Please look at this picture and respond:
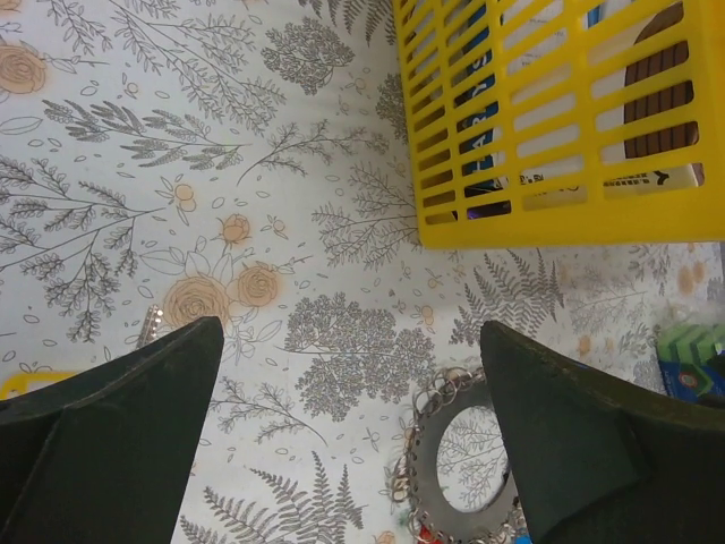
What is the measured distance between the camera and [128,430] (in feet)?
0.30

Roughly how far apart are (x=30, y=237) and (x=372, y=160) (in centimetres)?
22.8

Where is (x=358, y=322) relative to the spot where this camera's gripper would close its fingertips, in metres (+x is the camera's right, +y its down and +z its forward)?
(0.005, 0.016, 0.179)

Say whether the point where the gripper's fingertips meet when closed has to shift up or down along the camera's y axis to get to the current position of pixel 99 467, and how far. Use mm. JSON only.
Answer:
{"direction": "down", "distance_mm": 17}

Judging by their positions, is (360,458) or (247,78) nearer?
(247,78)

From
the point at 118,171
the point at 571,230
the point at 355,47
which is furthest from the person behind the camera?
the point at 355,47

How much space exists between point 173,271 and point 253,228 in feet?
0.19

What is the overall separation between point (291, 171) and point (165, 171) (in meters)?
0.08

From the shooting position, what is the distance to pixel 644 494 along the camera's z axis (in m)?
0.07

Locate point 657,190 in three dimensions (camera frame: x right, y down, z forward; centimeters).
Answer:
(13.2, -3.7, 19.1)

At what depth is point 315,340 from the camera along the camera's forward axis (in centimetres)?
31.0

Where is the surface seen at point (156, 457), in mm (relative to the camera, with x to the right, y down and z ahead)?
(-46, 43, 104)

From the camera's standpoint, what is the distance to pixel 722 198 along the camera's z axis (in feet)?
0.52

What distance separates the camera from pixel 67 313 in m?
0.24

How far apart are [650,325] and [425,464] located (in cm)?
36.0

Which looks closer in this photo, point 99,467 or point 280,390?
point 99,467

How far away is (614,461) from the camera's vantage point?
0.07 metres

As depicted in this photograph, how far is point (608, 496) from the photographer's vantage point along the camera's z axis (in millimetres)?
75

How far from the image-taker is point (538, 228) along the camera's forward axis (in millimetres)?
243

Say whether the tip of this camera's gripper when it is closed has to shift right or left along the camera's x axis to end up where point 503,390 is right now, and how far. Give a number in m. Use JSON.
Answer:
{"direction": "right", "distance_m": 0.044}

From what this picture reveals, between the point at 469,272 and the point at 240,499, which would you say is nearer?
the point at 240,499

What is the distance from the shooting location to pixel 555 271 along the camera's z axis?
44.6cm

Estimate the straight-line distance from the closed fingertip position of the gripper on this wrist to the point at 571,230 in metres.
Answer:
0.14

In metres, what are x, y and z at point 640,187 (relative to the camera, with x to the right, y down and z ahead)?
(0.128, -0.039, 0.196)

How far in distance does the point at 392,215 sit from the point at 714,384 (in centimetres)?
42.5

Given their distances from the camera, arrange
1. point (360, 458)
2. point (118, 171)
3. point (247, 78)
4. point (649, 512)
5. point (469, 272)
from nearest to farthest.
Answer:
point (649, 512), point (118, 171), point (247, 78), point (360, 458), point (469, 272)

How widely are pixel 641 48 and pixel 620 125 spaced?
1.19 inches
